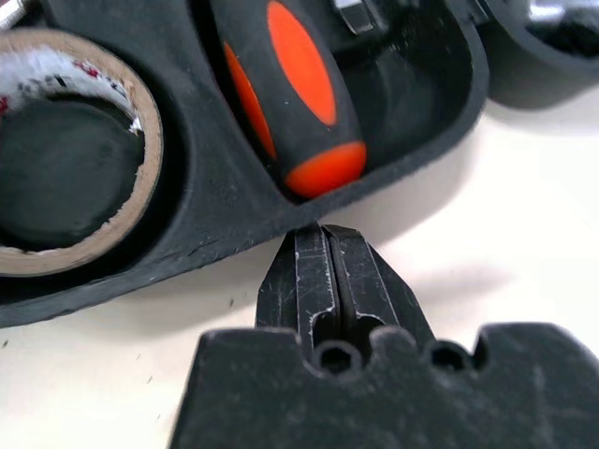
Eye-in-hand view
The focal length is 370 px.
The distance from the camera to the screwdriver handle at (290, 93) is 3.5 in.
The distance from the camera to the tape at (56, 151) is 4.1 in.
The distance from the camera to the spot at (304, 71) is 3.6 in.
